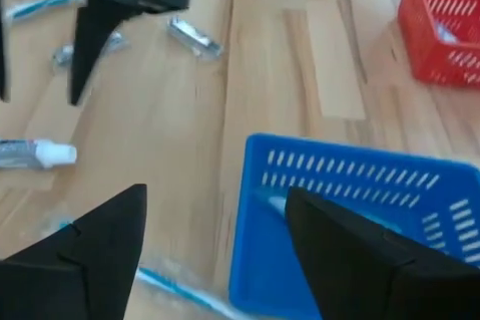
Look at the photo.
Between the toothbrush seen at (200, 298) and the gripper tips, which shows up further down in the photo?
In the photo, the toothbrush seen at (200, 298) appears further down.
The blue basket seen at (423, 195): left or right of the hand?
I'm going with right.
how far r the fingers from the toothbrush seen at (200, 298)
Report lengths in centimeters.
Something like 13.5 cm.
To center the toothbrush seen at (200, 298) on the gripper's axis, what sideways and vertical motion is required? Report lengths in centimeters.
Move the gripper 0.5 cm left and 11.7 cm down.
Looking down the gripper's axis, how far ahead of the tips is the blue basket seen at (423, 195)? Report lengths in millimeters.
Around 112 mm forward.
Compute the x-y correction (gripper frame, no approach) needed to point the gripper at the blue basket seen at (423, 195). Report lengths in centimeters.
It's 15.8 cm right and 6.4 cm down.
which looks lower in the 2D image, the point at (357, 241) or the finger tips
The point at (357, 241) is lower in the 2D image.
